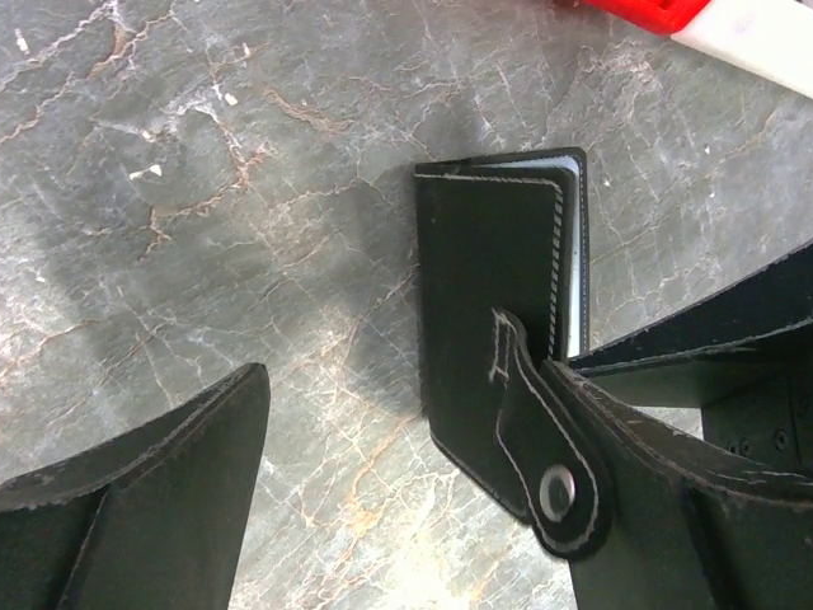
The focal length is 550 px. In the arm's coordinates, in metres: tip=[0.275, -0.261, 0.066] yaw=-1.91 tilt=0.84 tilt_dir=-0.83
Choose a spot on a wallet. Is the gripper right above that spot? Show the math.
Wallet: at (499, 202)
Going straight down, the gripper lands at: (330, 334)
Offset right in the picture: about 0.036 m
Offset up in the picture: about 0.046 m
Picture right, in the arm's axes = (cos(yaw), sin(yaw)) = (cos(-1.91), sin(-1.91)) = (-0.333, -0.943)
Picture up, in the arm's axes = (-sin(yaw), cos(yaw)) = (0.943, -0.333)
Move = offset right * picture right + offset up * picture up = 0.036 * (-0.333, -0.943) + 0.046 * (0.943, -0.333) = (0.031, -0.049) m
Goal = tip + move = (0.275, -0.261) + (0.031, -0.049) = (0.306, -0.310) m
Length of the move = sqrt(0.031^2 + (-0.049)^2) = 0.058 m
Lined up (within 0.02 m)? 0.058 >= 0.02, so no
